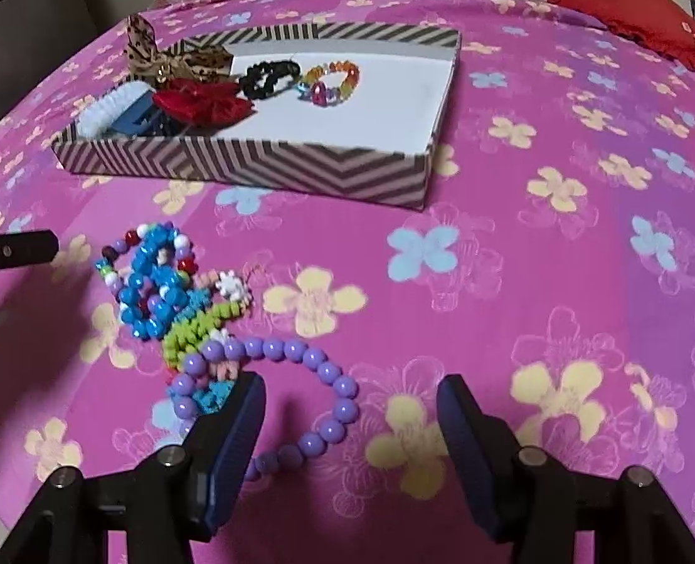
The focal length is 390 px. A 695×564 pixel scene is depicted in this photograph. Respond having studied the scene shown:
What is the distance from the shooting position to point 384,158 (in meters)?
0.178

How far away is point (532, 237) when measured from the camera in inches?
7.28

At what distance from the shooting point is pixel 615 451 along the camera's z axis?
0.117m

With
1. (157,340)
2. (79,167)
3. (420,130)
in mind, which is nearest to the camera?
(157,340)

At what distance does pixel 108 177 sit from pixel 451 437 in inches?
12.29

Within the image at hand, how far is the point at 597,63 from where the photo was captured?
1.100ft

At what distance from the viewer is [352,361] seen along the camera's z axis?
0.156 metres

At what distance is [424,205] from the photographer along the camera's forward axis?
20.5 centimetres

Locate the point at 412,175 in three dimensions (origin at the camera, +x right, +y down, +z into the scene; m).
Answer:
(0.032, -0.052, 0.183)

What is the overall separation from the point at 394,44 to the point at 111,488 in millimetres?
393

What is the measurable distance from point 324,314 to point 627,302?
15.2 centimetres

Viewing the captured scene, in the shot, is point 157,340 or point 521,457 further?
point 157,340

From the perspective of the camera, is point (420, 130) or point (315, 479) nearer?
point (315, 479)

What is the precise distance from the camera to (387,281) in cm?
17.8

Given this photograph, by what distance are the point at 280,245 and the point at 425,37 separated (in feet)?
0.866

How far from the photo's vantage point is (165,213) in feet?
0.744

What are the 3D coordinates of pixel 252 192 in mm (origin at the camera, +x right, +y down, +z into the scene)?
(-58, -55, 227)

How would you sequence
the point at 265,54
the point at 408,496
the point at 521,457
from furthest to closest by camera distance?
the point at 265,54 → the point at 408,496 → the point at 521,457

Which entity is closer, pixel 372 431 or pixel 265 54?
pixel 372 431

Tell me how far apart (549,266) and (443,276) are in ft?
0.186

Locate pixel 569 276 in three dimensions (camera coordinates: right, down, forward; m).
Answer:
(0.111, -0.003, 0.169)

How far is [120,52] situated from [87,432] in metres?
0.724

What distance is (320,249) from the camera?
0.194 metres
